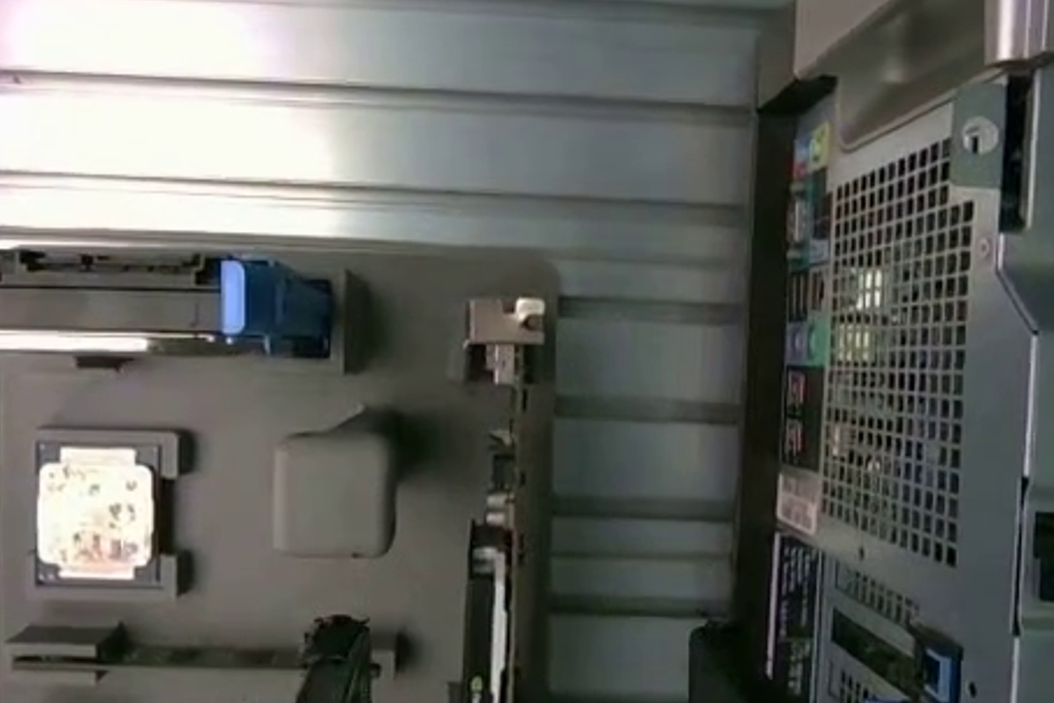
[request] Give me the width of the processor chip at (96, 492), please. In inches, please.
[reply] About 1.7 in across.
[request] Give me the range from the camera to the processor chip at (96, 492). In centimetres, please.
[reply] I'd estimate 34.3 cm.
